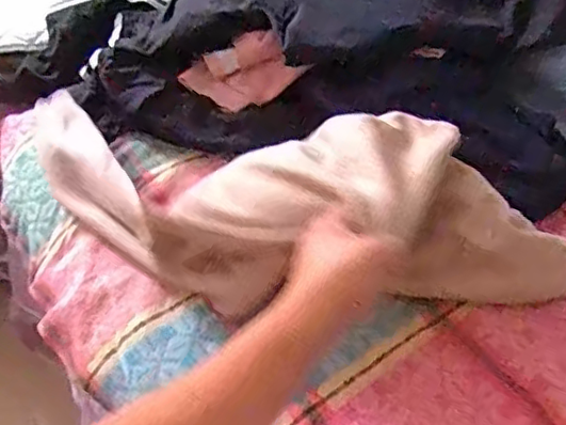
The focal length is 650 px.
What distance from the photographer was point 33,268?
72.4cm

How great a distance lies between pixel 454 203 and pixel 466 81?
23.9cm

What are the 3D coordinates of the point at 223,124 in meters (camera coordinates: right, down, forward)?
(-0.069, -0.102, 0.761)

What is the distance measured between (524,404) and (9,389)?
0.977 m

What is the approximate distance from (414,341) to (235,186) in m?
0.216

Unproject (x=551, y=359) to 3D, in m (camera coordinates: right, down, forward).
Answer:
(0.245, 0.134, 0.588)

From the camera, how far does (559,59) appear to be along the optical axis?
0.774 m

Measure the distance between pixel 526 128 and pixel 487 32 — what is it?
0.414ft

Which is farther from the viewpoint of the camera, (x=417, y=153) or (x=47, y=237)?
(x=47, y=237)

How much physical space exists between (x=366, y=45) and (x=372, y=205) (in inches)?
12.38

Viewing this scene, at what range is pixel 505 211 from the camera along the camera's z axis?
0.613 m

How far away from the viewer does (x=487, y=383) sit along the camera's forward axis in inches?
22.34

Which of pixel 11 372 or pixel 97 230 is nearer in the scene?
pixel 97 230

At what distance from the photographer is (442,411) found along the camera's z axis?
21.69 inches

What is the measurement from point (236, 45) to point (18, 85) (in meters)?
0.341

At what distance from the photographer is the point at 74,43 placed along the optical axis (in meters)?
0.933

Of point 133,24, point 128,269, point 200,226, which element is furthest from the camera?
point 133,24

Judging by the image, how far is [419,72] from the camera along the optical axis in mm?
791

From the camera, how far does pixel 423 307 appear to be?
613 millimetres

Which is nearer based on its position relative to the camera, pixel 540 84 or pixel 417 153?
pixel 417 153

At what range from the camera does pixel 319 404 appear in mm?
555

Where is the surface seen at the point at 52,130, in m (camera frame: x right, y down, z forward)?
(-0.258, -0.091, 0.742)

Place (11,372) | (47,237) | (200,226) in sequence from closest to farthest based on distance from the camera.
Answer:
(200,226) → (47,237) → (11,372)
